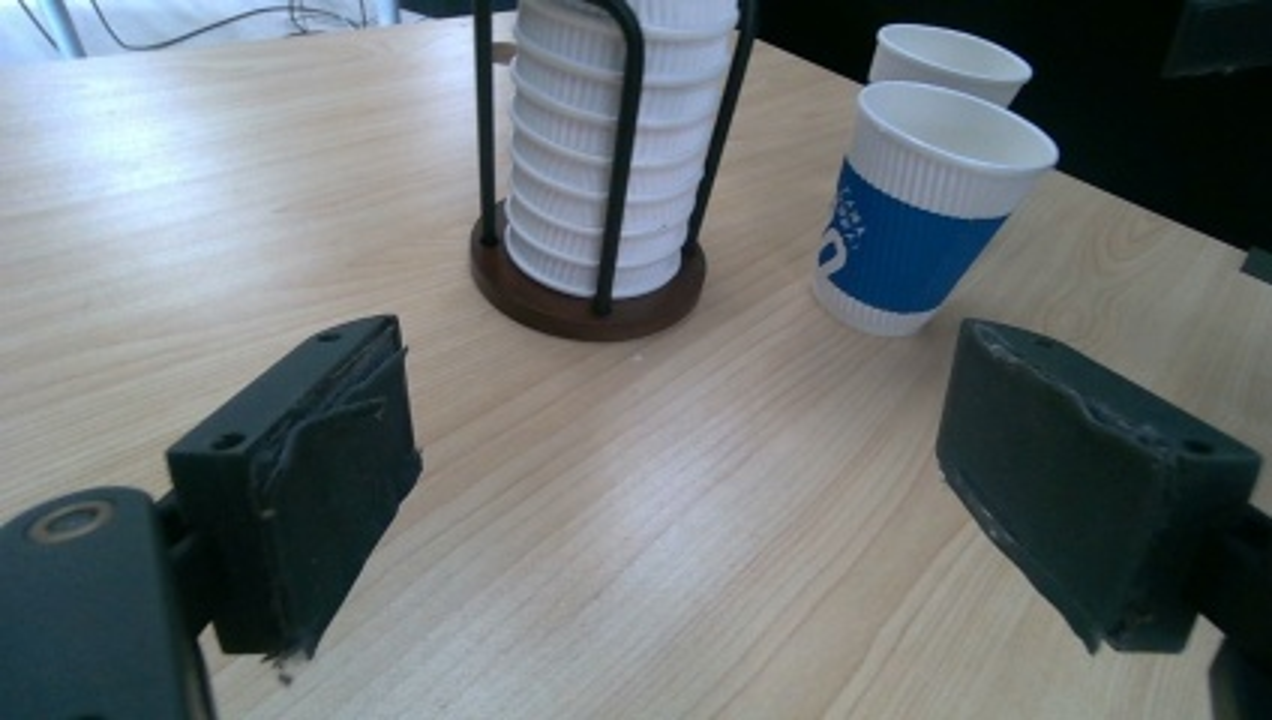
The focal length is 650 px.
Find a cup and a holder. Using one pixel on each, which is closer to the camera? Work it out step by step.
Cup: pixel (946, 160), depth: about 23.4 cm
Holder: pixel (601, 319), depth: about 26.2 cm
Compare the depths: 23.4 < 26.2
Closer: cup
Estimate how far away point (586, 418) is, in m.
0.236
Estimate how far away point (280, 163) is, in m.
0.329
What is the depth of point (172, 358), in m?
0.226
